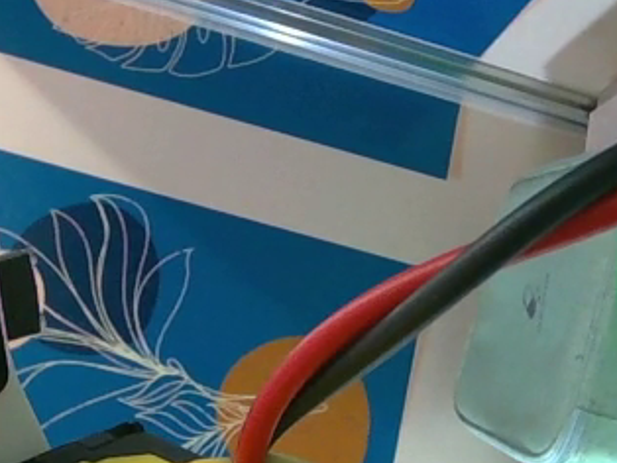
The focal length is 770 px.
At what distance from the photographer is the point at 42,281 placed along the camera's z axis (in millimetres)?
768

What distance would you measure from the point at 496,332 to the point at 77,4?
0.570 metres

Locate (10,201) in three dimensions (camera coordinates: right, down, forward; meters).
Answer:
(-0.311, -0.032, 0.782)

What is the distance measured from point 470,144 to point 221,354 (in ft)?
1.243

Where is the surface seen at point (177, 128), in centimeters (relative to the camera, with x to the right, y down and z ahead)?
(-14.5, -11.4, 84.2)

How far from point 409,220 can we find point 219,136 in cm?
23.1

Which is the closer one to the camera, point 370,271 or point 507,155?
point 370,271

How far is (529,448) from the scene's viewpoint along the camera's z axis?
617 mm

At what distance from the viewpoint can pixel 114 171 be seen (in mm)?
814

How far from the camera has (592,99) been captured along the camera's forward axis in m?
0.924

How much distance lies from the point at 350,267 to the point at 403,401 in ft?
0.492

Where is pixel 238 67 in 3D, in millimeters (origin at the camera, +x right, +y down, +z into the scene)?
(-80, -187, 876)

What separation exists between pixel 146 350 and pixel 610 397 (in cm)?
42.8

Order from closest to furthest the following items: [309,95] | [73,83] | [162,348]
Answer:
[162,348] < [73,83] < [309,95]

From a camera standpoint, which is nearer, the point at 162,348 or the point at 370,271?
the point at 162,348

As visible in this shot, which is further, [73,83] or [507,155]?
[507,155]

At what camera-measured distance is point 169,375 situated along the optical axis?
772 mm

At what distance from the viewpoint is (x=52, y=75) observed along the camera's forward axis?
826 millimetres

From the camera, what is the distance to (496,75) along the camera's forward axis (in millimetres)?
913

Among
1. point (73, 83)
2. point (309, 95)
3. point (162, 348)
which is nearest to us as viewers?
point (162, 348)

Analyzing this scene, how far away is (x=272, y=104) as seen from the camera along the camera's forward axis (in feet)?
2.864

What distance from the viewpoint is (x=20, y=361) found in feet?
2.448

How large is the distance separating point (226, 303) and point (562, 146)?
44.3cm
